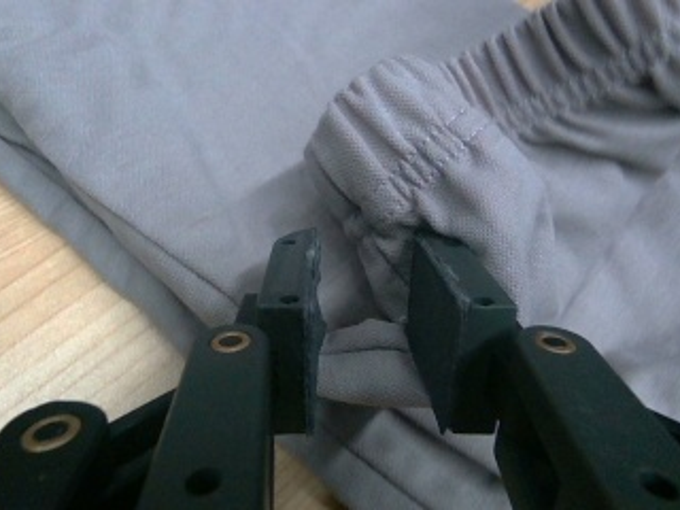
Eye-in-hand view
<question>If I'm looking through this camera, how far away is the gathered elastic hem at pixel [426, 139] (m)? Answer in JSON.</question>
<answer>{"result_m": 0.101}</answer>
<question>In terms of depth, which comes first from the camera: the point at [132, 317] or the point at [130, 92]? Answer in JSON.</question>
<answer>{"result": "point at [132, 317]"}</answer>
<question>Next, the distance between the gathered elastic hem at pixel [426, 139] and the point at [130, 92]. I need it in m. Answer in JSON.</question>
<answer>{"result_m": 0.109}</answer>
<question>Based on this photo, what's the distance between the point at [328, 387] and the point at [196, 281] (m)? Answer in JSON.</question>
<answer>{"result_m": 0.040}</answer>
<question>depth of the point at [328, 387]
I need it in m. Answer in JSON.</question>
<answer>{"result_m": 0.098}</answer>
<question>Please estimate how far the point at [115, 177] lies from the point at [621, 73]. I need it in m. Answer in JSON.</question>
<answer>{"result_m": 0.131}</answer>
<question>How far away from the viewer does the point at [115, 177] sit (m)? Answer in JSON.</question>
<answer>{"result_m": 0.124}</answer>
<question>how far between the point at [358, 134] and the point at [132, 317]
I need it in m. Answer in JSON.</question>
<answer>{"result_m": 0.077}</answer>
